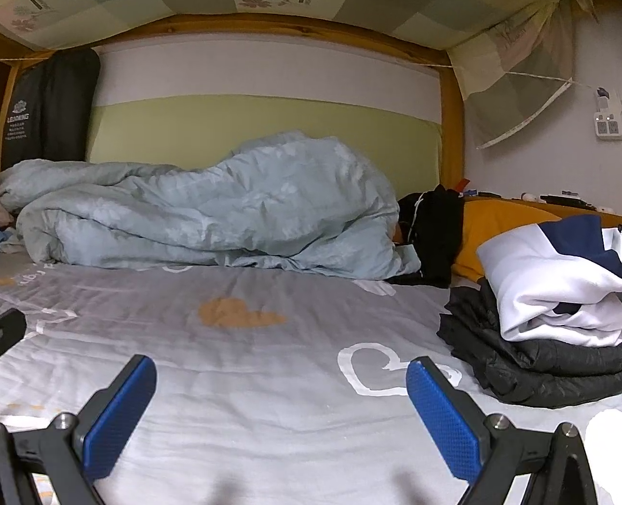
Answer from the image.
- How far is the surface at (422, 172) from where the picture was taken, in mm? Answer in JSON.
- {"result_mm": 1117}
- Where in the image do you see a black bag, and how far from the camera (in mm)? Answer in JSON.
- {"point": [434, 234], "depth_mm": 806}
